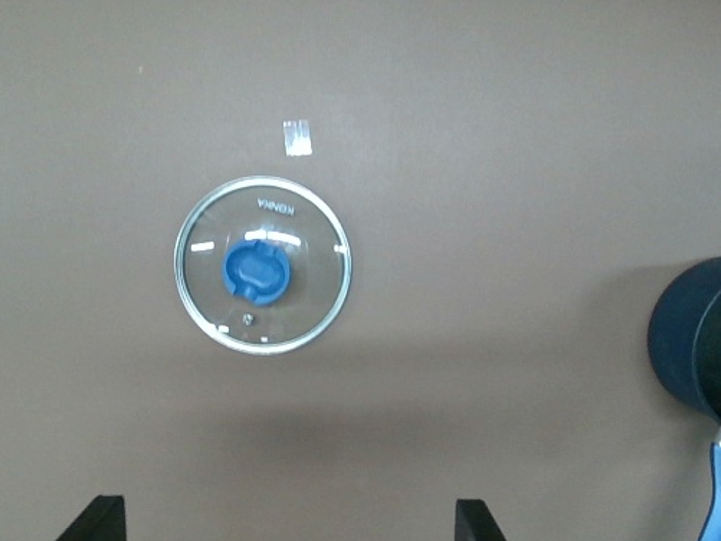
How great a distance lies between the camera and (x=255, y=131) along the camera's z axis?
53.3 cm

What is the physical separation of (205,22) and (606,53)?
37.7cm

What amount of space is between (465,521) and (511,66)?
490mm

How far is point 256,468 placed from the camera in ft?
1.82

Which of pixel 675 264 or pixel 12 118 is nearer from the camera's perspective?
pixel 12 118

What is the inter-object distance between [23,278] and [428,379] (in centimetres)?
41.4

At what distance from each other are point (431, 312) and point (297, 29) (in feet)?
0.98

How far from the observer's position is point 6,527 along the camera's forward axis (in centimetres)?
54.6

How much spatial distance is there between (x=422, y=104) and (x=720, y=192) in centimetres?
29.9

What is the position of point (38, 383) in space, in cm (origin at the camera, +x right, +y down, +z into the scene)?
(-32.6, 11.4, 53.9)

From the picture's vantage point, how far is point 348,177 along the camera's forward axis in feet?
1.77

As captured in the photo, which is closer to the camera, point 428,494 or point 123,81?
point 123,81

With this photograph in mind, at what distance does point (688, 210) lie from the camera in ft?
1.83

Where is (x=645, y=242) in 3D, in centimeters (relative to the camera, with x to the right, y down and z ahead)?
(27.6, -2.7, 55.7)

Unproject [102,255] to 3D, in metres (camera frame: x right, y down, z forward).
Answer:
(-0.253, -0.015, 0.534)

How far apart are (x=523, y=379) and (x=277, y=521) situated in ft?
0.95

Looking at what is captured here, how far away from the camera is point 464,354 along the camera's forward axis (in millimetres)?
556

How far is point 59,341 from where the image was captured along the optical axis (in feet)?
1.76

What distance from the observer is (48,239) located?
530 millimetres

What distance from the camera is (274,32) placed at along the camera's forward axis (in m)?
0.53

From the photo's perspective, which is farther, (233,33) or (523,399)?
(523,399)
